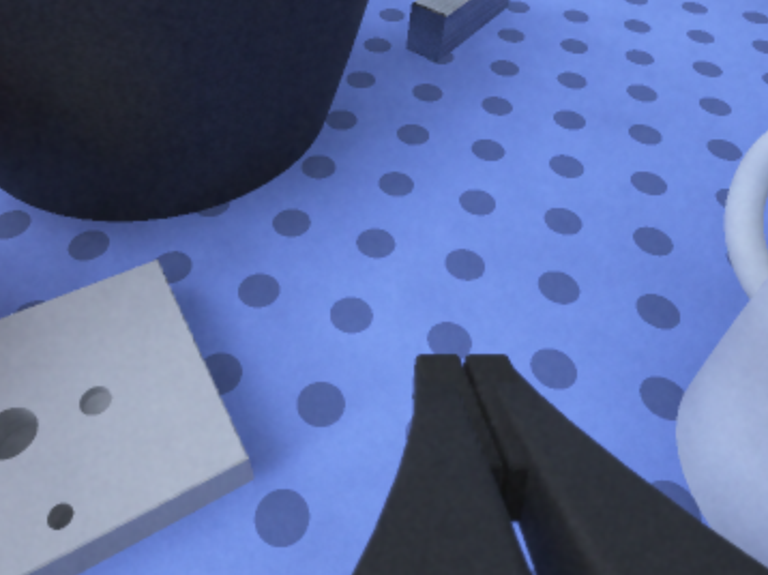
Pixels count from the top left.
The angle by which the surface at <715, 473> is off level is 84 deg.
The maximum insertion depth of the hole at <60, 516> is 0.6 cm.
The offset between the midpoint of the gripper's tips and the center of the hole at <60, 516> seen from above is 8.3 cm.
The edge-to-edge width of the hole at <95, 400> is 0.8 cm.
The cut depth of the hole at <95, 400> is 0.3 cm.
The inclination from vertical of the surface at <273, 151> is 16 deg.
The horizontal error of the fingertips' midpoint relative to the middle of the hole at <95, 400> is 8.3 cm.
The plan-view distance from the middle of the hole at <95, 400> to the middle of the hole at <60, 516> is 2.7 cm.
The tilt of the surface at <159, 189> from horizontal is 74 deg.
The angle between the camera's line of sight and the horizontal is 53 deg.
